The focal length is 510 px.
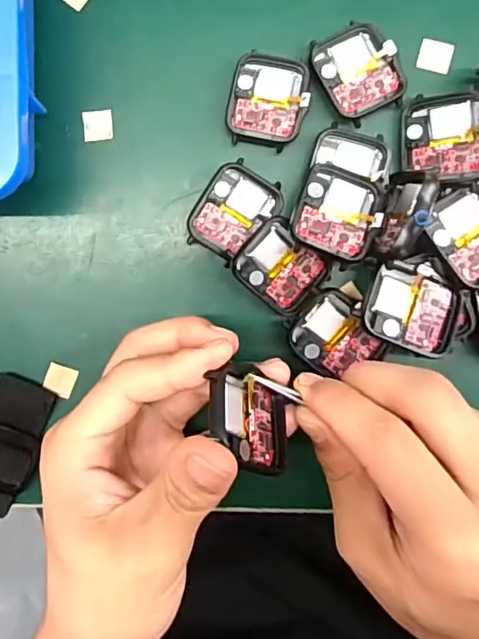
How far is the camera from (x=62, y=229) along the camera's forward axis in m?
0.254

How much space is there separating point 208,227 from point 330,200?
0.060 metres

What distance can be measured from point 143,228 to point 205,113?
0.226ft

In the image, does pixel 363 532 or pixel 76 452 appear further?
pixel 363 532

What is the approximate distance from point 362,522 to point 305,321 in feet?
0.279

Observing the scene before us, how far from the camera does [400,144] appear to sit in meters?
0.253

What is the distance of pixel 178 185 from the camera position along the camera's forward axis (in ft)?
0.834

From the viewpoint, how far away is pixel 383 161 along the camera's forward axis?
0.251m

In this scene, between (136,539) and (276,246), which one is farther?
(276,246)

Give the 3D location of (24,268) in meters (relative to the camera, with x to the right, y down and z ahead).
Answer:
(-0.113, -0.027, 0.255)

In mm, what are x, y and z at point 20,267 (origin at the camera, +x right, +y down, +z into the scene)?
(-116, -27, 255)

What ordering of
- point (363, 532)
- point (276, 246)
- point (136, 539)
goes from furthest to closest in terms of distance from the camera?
1. point (276, 246)
2. point (363, 532)
3. point (136, 539)

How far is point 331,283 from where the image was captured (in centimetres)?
26.5

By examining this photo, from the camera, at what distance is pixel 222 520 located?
1.364ft

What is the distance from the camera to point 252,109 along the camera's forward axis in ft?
0.805

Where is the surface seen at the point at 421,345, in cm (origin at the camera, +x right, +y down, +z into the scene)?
(8.1, 0.9, 25.3)

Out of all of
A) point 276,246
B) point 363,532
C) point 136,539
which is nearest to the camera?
point 136,539

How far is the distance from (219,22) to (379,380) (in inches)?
7.55

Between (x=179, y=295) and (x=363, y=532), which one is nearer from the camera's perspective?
(x=363, y=532)

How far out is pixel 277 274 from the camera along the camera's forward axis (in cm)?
25.4

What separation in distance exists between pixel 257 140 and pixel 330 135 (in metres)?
0.036

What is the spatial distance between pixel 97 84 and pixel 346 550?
245 millimetres

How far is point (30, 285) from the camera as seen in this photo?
25.7 cm
